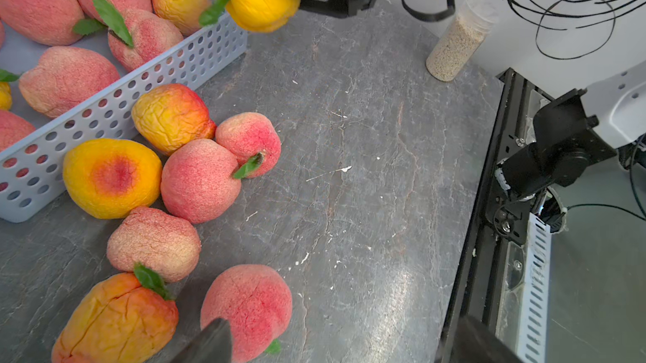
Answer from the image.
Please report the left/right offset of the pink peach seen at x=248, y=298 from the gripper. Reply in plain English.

My estimate is 7.1 centimetres left.

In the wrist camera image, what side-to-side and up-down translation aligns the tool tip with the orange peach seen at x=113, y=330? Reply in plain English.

The offset is 15.9 centimetres left and 9.2 centimetres down.

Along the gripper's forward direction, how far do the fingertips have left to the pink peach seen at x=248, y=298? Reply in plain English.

Close to 8.6 centimetres.

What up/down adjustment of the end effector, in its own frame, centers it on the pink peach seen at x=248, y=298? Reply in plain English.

For the arm to point straight at the pink peach seen at x=248, y=298, its up/down shift in the tool frame is 8.9 centimetres down.

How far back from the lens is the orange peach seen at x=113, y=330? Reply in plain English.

About 19.4 centimetres.

